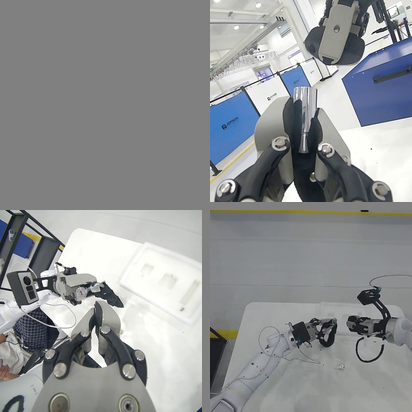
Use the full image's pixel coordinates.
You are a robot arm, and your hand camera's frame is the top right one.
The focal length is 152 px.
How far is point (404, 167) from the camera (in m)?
0.38
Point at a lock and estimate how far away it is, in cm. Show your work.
Location: (304, 119)
Endpoints: (304, 86), (304, 153)
Apparent size = 153 - 86 = 67 px
Real size ~ 5.1 cm
Distance from the camera = focal length * real size / apparent size = 152 * 5.1 / 67 = 11.6 cm
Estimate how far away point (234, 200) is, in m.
0.07
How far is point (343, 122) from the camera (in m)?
2.21
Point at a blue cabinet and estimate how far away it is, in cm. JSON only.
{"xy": [403, 80], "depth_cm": 56.1}
